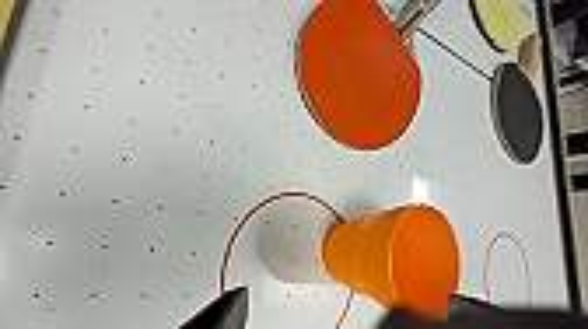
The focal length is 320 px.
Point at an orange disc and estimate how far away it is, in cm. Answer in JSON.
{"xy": [358, 68], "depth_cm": 31.3}
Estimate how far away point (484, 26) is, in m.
0.48
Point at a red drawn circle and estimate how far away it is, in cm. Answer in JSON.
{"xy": [281, 194], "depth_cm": 25.4}
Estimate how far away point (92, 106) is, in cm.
18.9
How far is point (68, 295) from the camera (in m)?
0.17
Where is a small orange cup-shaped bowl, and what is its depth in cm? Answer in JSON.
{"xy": [390, 250], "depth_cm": 19.9}
